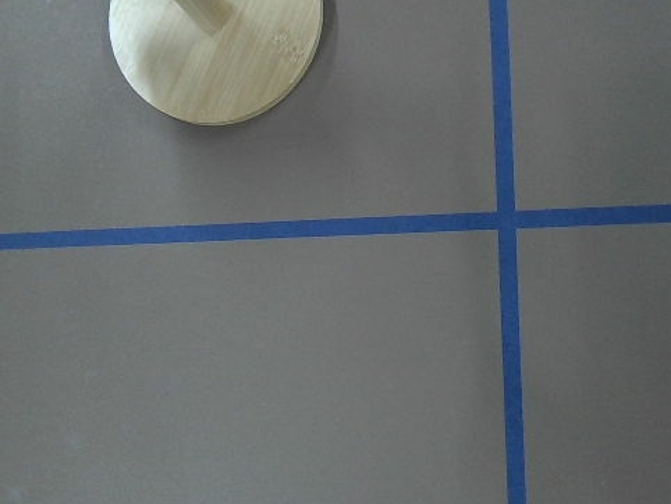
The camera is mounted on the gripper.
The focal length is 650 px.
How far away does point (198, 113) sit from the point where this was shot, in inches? Point (198, 113) sits about 14.8 inches away.
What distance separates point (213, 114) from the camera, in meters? That's 0.375 meters.
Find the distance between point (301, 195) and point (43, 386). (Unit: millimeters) About 199 millimeters, straight-line.
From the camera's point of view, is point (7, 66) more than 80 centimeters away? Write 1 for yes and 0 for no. 0
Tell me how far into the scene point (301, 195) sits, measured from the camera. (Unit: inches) It's 14.9 inches away.
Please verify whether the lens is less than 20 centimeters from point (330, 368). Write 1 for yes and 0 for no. 0
